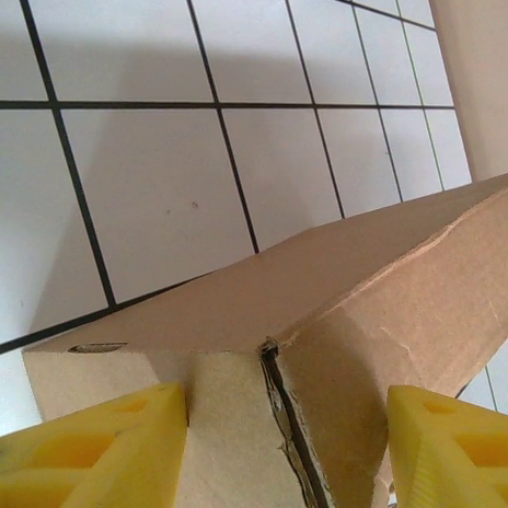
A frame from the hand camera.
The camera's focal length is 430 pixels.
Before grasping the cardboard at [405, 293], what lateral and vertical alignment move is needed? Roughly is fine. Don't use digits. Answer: right by three centimetres, then up by one centimetre
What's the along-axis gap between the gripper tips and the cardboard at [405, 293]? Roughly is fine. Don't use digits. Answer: two centimetres
